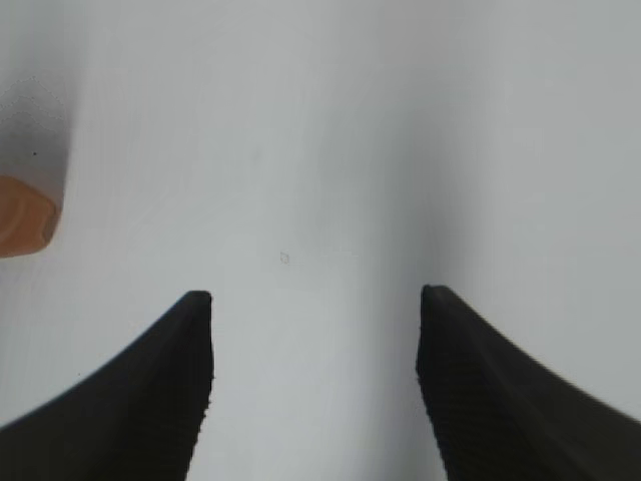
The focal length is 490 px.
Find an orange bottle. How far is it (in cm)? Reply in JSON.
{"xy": [27, 214], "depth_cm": 32.8}
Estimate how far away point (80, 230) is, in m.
0.354
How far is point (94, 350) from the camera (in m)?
0.350
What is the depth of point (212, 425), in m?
0.348
